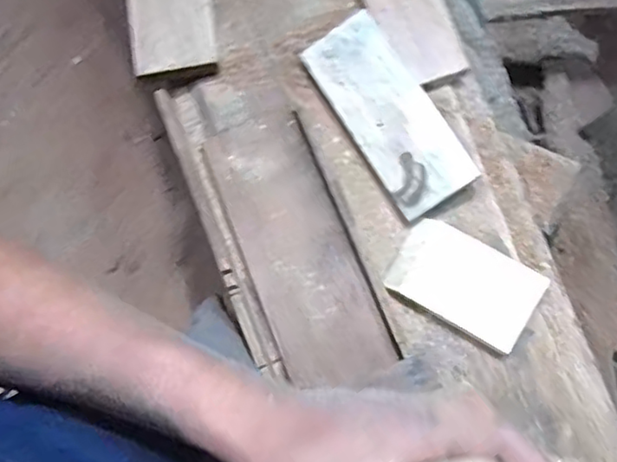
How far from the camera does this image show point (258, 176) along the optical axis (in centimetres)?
81.9

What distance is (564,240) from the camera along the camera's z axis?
48.63 inches

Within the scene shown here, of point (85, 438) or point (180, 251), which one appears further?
point (180, 251)

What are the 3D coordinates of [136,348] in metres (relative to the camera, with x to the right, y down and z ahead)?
(-0.088, 0.060, 0.333)

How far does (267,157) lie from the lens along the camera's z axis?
823mm

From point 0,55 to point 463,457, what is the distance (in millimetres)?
1688

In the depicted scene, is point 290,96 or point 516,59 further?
point 516,59

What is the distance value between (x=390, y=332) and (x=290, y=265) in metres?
0.144

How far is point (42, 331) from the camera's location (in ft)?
1.106

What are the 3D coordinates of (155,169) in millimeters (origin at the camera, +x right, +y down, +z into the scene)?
(-366, -148, 1560)

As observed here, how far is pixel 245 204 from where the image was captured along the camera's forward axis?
2.669ft

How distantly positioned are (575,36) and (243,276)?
3.209ft

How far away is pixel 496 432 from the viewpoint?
0.997ft

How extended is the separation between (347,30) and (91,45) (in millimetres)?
999

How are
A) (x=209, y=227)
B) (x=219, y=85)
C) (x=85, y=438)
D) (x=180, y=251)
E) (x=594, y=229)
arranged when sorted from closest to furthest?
1. (x=85, y=438)
2. (x=209, y=227)
3. (x=219, y=85)
4. (x=594, y=229)
5. (x=180, y=251)

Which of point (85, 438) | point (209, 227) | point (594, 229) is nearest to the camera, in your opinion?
point (85, 438)

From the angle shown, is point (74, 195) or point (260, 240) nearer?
point (260, 240)

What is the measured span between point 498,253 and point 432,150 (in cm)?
15.6

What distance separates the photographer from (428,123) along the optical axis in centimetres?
84.7

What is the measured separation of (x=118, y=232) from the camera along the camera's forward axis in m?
1.532

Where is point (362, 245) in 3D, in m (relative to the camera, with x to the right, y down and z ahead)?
(0.062, 0.016, 0.746)

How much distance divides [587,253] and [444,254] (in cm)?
57.8

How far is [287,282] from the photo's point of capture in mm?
783
